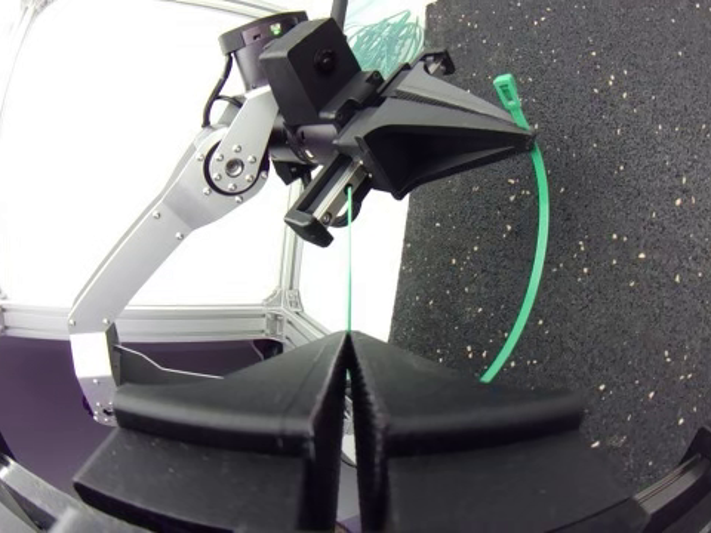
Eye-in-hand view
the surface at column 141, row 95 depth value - 530 mm
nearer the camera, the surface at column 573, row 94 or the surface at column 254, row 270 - the surface at column 573, row 94
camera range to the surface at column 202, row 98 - 605 mm
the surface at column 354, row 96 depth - 170 mm
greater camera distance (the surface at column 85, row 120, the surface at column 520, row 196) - the surface at column 85, row 120
